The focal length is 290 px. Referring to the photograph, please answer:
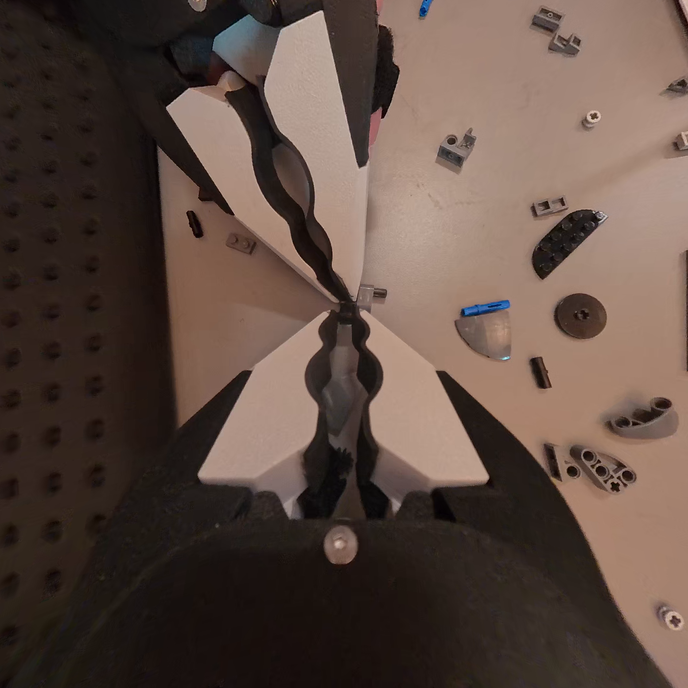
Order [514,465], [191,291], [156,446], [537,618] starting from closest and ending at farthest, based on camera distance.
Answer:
1. [537,618]
2. [514,465]
3. [156,446]
4. [191,291]

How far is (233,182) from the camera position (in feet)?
0.38

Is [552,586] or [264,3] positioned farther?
[264,3]

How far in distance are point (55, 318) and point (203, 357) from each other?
76mm

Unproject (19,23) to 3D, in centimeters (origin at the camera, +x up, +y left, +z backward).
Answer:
(20.2, 20.5, -18.3)

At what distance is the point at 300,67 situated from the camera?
0.295 feet

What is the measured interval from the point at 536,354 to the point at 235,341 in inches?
6.40

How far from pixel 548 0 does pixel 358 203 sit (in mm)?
208

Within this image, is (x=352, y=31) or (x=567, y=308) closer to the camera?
(x=352, y=31)

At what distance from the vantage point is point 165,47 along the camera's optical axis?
0.09 meters

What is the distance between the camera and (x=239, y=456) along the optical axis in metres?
0.07

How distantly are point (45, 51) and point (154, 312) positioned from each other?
0.18 metres

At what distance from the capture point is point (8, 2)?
0.18 meters

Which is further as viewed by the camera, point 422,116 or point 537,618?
point 422,116

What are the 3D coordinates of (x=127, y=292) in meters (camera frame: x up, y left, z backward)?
(0.028, 0.116, -0.157)

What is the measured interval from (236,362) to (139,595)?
128 mm

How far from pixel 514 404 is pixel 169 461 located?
152mm

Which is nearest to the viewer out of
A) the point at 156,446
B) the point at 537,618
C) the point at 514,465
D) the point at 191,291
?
the point at 537,618

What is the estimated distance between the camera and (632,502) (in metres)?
0.14

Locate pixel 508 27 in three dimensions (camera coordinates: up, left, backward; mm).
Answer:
(196, -101, -180)

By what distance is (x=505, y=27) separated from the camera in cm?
18.0

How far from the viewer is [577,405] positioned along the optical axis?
0.15m

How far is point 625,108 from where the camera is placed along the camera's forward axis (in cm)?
16.7
